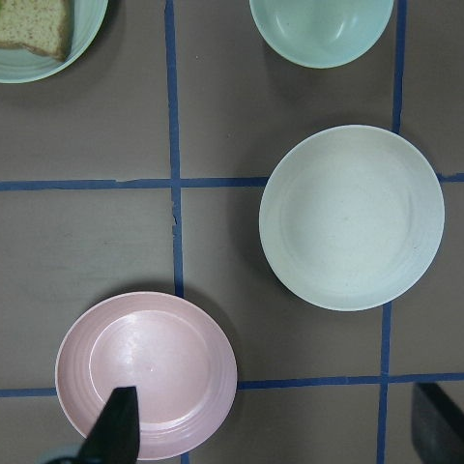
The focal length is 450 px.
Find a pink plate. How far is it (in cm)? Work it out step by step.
Position in the image: (150, 340)
Endpoints: (64, 339), (230, 407)
Size in the image = √((230 − 64)² + (407 − 339)²) = 179 px
Real size ≈ 20.8 cm
Distance = focal length × real size ÷ size in the image = 450 × 20.8 ÷ 179 = 52.3 cm
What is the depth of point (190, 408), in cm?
54.3
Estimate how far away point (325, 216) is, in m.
0.503
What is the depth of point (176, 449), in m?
0.530
